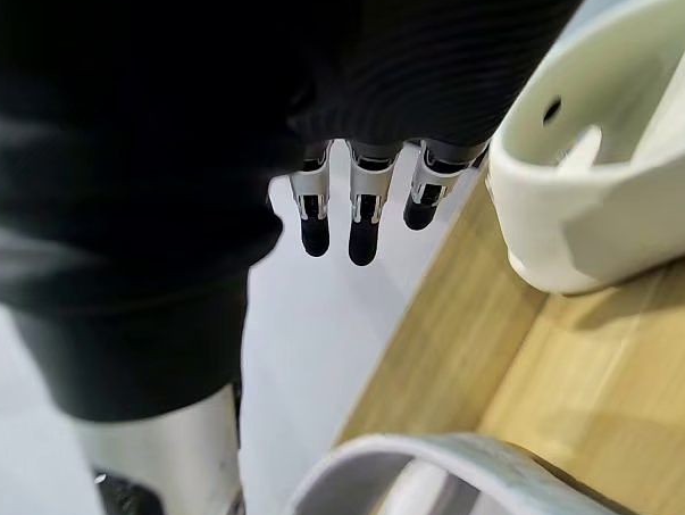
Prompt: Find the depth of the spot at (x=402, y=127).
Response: around 6.9 centimeters

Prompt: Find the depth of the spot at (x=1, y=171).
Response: around 4.1 centimeters

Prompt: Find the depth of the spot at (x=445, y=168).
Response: around 11.9 centimeters

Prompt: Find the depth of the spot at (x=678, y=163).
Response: around 9.1 centimeters

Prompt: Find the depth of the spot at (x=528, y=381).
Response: around 17.9 centimeters

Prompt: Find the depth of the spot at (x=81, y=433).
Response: around 5.6 centimeters

